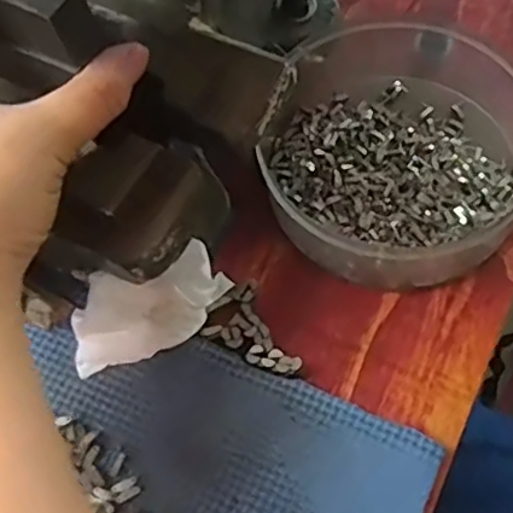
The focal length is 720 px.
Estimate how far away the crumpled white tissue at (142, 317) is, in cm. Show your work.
Endpoints: (73, 336), (233, 282)
True size: about 7.6 cm
Size in the image = sqrt((233 - 73)^2 + (336 - 282)^2) = 169 px
Depth = focal length * true size / size in the image = 720 * 7.6 / 169 = 32.4 cm
